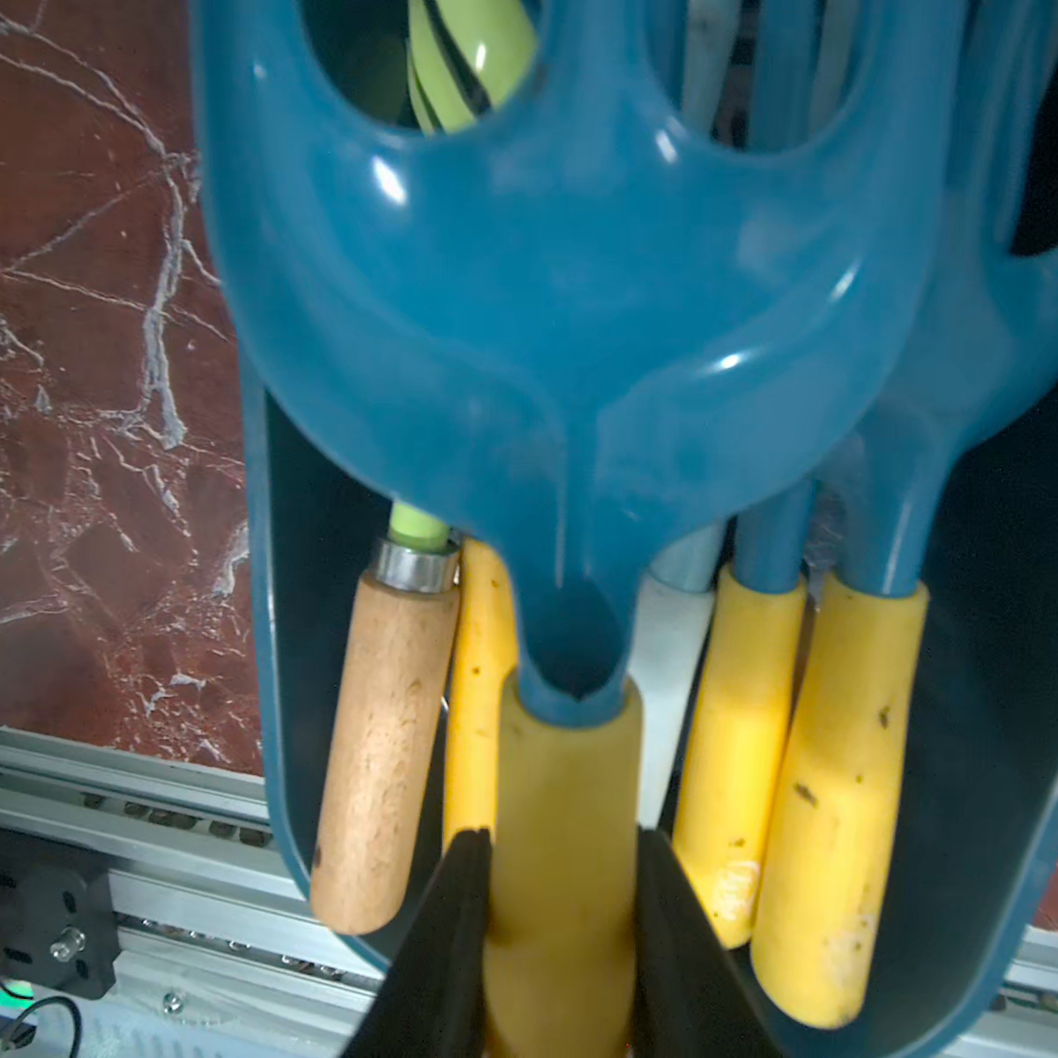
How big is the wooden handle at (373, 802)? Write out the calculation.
Physical size ≈ 7.8 cm
Edges: (352, 933), (408, 592)
Size in the image = √((408 − 352)² + (933 − 592)²) = 346 px
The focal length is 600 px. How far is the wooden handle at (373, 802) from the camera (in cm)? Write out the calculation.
Depth = focal length × physical size / size in the image = 600 × 7.8 / 346 = 13.5 cm
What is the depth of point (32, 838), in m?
0.266
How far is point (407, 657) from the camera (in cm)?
12.7
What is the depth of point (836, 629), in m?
0.113
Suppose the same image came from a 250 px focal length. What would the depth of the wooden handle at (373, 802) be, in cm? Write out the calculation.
Depth = focal length × physical size / size in the image = 250 × 7.8 / 346 = 5.6 cm
